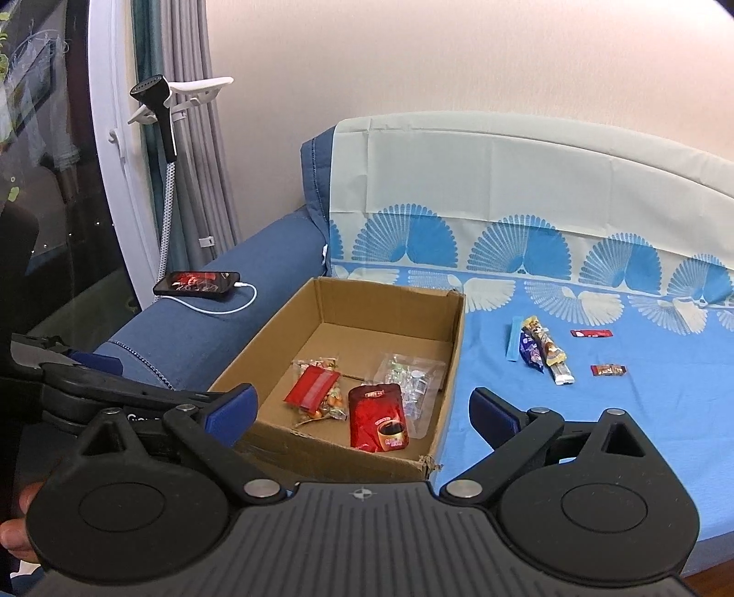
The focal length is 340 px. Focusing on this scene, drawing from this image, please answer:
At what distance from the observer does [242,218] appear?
1.236 meters

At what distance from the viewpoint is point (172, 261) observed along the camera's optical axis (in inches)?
38.05

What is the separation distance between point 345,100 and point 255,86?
13.27 inches

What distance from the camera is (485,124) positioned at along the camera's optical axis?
2.331ft

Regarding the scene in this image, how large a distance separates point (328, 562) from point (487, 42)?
42.18 inches

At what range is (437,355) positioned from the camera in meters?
0.580

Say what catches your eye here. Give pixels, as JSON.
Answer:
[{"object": "blue sheet", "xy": [597, 413]}]

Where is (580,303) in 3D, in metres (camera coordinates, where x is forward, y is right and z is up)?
(0.706, 0.515, 0.011)

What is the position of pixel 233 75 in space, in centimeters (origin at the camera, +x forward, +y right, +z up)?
(94.0, -46.3, 81.7)

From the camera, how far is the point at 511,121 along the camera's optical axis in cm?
68.9

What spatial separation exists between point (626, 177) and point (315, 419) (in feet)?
2.906

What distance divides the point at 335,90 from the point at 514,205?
63.3cm

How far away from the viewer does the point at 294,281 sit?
73.4 cm

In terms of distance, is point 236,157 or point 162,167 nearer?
point 162,167

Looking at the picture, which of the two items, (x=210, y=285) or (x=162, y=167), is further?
(x=162, y=167)

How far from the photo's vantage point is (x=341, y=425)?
463mm

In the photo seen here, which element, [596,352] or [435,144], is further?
[435,144]

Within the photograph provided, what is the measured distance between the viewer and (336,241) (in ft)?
2.939
